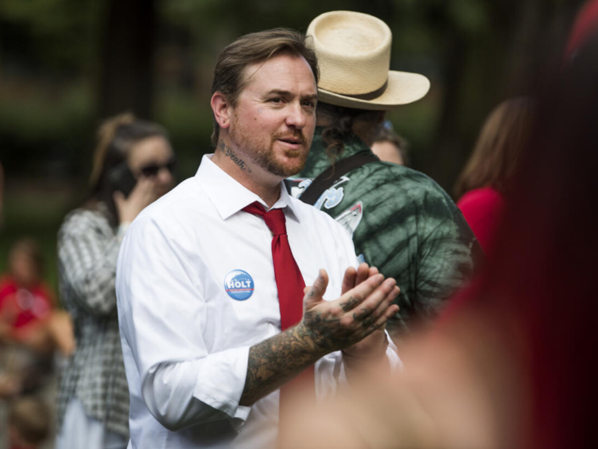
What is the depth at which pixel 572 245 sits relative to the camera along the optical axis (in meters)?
1.71

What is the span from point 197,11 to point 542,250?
27.0 meters

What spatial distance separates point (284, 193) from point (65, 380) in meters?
3.50

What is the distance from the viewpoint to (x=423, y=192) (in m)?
6.15

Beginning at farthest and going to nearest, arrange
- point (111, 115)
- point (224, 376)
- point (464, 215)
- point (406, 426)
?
point (111, 115)
point (464, 215)
point (224, 376)
point (406, 426)

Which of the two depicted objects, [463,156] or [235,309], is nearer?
[235,309]

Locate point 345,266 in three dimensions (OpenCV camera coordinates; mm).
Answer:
(147, 135, 5574)

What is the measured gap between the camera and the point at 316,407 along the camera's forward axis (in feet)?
6.19

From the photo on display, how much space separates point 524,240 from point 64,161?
180ft

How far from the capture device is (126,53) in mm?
22960

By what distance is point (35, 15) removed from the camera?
38111 millimetres

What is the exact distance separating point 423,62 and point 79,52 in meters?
9.90

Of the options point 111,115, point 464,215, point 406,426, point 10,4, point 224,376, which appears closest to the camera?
point 406,426

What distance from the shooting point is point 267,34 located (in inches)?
215

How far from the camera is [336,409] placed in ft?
5.96

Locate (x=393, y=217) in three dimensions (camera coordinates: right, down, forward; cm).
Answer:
(33, -2, 611)

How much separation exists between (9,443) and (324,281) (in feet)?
28.7

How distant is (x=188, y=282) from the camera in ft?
15.3

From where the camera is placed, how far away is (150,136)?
30.4ft

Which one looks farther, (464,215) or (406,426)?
(464,215)

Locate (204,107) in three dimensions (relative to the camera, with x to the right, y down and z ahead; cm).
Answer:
(-284, -348, 5213)

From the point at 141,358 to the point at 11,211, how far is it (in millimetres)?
49032

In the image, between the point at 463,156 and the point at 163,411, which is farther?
the point at 463,156
